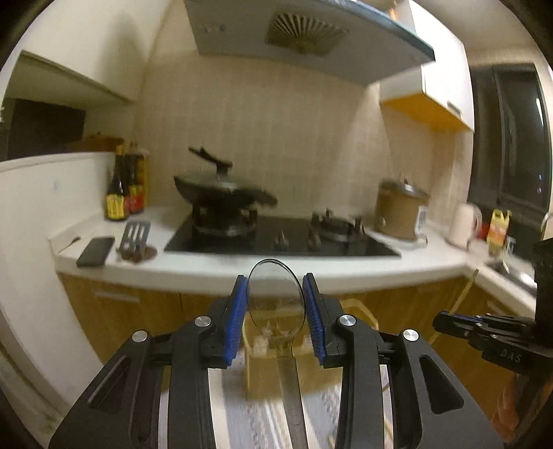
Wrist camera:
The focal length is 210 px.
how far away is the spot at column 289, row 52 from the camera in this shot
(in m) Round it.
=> I'd say 0.71 meters.
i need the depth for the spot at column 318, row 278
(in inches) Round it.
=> Looks like 18 inches.
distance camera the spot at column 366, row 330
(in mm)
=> It's roughly 70 millimeters from the lens.
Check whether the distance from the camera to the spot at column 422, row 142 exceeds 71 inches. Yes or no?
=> no
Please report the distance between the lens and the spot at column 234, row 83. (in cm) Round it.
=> Maybe 79 centimeters.
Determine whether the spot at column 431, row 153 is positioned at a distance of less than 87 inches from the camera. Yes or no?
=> yes
